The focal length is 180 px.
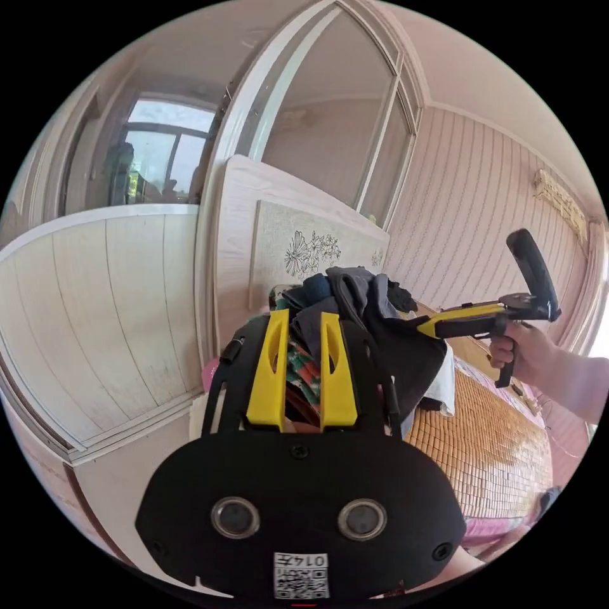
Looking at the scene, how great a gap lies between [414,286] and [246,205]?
196.1cm

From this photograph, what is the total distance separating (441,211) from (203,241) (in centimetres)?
213.1

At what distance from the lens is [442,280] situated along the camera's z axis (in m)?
1.595

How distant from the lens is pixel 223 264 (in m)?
0.478

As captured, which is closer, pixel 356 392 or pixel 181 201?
pixel 356 392

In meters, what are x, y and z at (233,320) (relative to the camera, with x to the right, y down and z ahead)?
(-0.261, 0.037, 0.605)

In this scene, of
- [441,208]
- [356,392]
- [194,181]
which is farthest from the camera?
[441,208]

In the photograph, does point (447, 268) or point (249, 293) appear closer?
point (249, 293)

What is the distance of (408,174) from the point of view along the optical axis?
144.6cm

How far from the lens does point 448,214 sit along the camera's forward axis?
134.3cm

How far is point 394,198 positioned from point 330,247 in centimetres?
143.3

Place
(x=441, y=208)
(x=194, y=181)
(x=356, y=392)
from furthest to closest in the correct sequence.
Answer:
(x=441, y=208)
(x=194, y=181)
(x=356, y=392)

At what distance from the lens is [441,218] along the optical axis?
140.6cm

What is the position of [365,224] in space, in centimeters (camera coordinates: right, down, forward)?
(41.6, -60.0, 114.4)

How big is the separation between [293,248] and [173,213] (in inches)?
17.25

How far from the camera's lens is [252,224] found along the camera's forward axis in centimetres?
49.1

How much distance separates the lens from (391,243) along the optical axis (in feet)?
6.048

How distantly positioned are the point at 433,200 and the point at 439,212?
0.145m

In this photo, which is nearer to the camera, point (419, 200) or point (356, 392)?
point (356, 392)

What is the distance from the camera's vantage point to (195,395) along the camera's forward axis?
76.7cm

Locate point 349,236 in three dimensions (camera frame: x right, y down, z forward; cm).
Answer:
(26.2, -43.8, 100.6)

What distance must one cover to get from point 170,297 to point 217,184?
376 millimetres

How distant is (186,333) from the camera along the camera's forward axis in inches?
23.52
